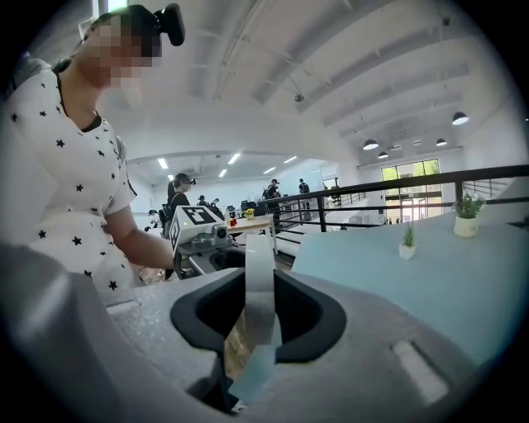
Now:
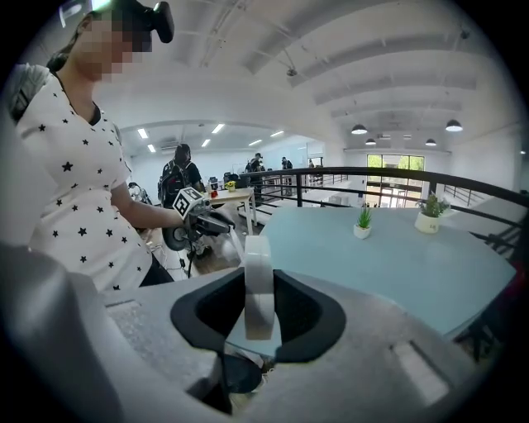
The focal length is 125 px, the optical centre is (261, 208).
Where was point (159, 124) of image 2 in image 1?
[178, 154]
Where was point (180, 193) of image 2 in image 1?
moved
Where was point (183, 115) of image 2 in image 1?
[201, 146]
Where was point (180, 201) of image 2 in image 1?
moved
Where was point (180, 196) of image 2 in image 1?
moved
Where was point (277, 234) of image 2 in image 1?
[312, 265]
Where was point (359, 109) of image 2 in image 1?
[366, 124]
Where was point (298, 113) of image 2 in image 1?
[309, 137]
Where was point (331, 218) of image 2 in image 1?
[368, 240]
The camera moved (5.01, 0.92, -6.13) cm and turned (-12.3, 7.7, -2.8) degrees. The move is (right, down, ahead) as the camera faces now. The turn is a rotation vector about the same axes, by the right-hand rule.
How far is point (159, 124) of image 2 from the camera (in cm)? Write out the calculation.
In image 1: (178, 154)
Lens distortion: too large to triangulate
Estimated depth: about 160.9 cm
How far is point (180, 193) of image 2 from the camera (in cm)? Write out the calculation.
In image 1: it moved, so can't triangulate
Estimated depth: about 32.7 cm
